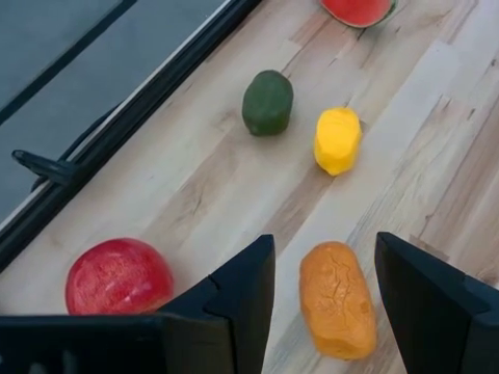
1. In the picture, is moving to the red apple at (120, 282) from the centre a move towards or away from the right edge?
away from
2. If you cut the photo in half but wanted to keep the orange oblong fruit at (337, 305), which half would you keep, right or left?
right
3. After rotating the image 360 degrees, is the orange oblong fruit at (337, 305) on the right or left of the black frame rail at (14, 237)?
right
4. Between the red apple at (120, 282) and the avocado at (267, 95), which has the smaller pixel column number, counting from the image's left edge: the red apple at (120, 282) or the avocado at (267, 95)?
the red apple
5. Mirror the photo across its vertical centre line. From the avocado at (267, 95), which way is the black frame rail at (14, 237) now, right or left?
right
